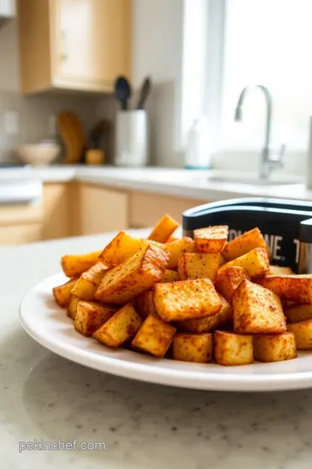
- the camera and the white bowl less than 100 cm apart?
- no
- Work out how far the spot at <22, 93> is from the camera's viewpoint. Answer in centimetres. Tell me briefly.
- Roughly 305 cm.
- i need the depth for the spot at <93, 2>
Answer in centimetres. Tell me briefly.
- The spot at <93, 2> sits about 280 cm away.
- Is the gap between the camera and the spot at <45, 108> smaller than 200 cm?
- no
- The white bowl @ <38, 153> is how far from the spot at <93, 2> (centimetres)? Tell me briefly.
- approx 61 cm
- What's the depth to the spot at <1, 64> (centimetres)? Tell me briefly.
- It's about 298 cm away.
